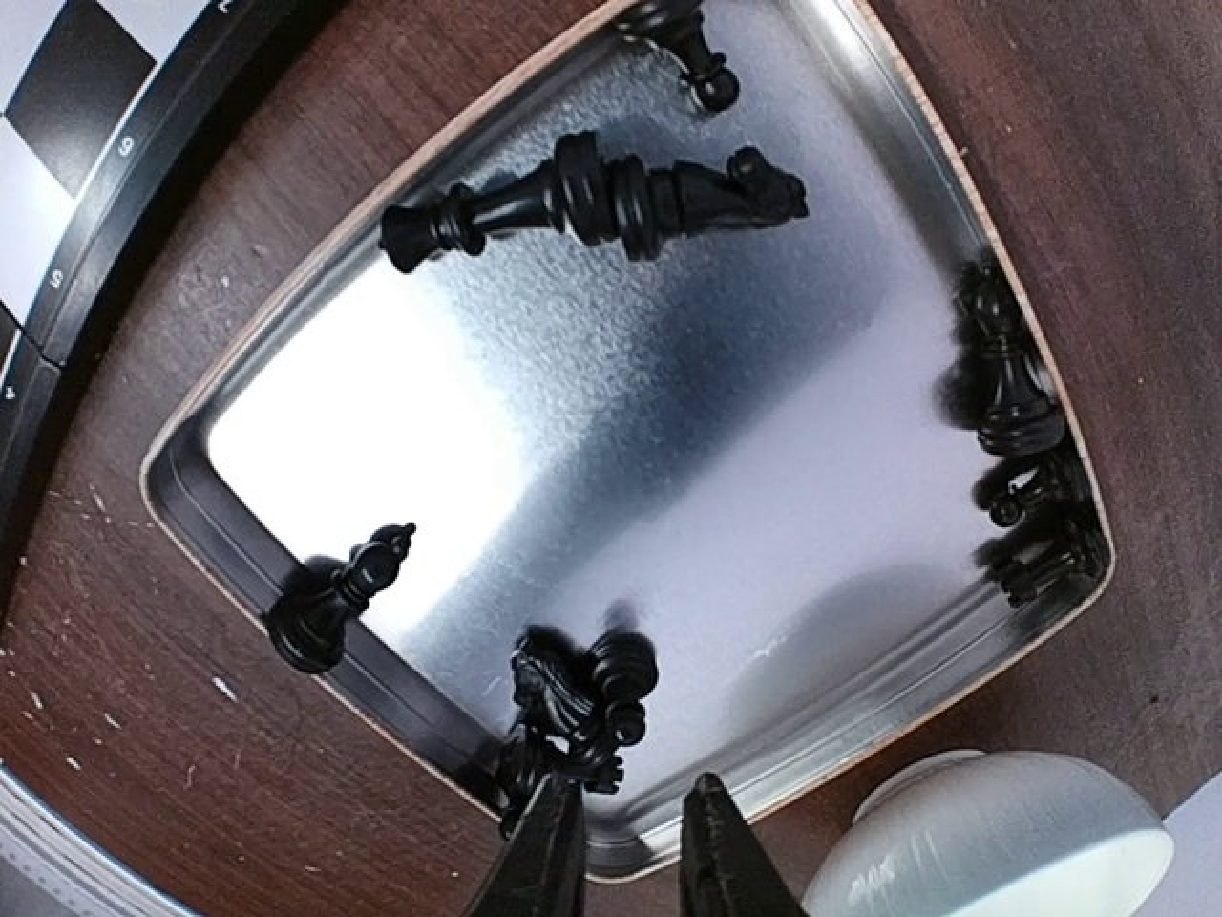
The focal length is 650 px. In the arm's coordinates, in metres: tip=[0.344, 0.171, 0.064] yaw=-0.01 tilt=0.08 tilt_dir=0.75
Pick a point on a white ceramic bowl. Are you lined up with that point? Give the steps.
White ceramic bowl: pixel (1016, 831)
Where the gripper would land: (616, 612)
Offset right in the picture ≈ 0.088 m
Offset up in the picture ≈ -0.039 m
Picture right, in the arm's axes = (cos(yaw), sin(yaw)) = (cos(-0.01), sin(-0.01)) = (1.000, -0.010)
Picture up, in the arm's axes = (-sin(yaw), cos(yaw)) = (0.010, 1.000)
Move = offset right × picture right + offset up × picture up = 0.088 × (1.000, -0.010) + (-0.039) × (0.010, 1.000) = (0.088, -0.040) m
New position = tip + move = (0.344, 0.171) + (0.088, -0.040) = (0.432, 0.131) m
Length of the move = √(0.088² + (-0.040)²) = 0.097 m
Lined up (within 0.02 m)? 0.097 ≥ 0.02, so no
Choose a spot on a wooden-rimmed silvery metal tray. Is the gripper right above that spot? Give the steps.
Wooden-rimmed silvery metal tray: pixel (701, 444)
Where the gripper would land: (616, 612)
Offset right in the picture ≈ 0.018 m
Offset up in the picture ≈ 0.039 m
Picture right, in the arm's axes = (cos(yaw), sin(yaw)) = (cos(-0.01), sin(-0.01)) = (1.000, -0.010)
Picture up, in the arm's axes = (-sin(yaw), cos(yaw)) = (0.010, 1.000)
Move = offset right × picture right + offset up × picture up = 0.018 × (1.000, -0.010) + 0.039 × (0.010, 1.000) = (0.018, 0.039) m
New position = tip + move = (0.344, 0.171) + (0.018, 0.039) = (0.362, 0.210) m
Length of the move = √(0.018² + 0.039²) = 0.043 m
Lined up (within 0.02 m)? 0.043 ≥ 0.02, so no
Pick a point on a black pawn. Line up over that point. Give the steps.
Black pawn: pixel (673, 23)
Where the gripper would land: (616, 612)
Offset right in the picture ≈ 0.011 m
Offset up in the picture ≈ 0.115 m
Picture right, in the arm's axes = (cos(yaw), sin(yaw)) = (cos(-0.01), sin(-0.01)) = (1.000, -0.010)
Picture up, in the arm's axes = (-sin(yaw), cos(yaw)) = (0.010, 1.000)
Move = offset right × picture right + offset up × picture up = 0.011 × (1.000, -0.010) + 0.115 × (0.010, 1.000) = (0.012, 0.115) m
New position = tip + move = (0.344, 0.171) + (0.012, 0.115) = (0.356, 0.286) m
Length of the move = √(0.012² + 0.115²) = 0.116 m
Lined up before the move (within 0.02 m)? 0.116 ≥ 0.02, so no
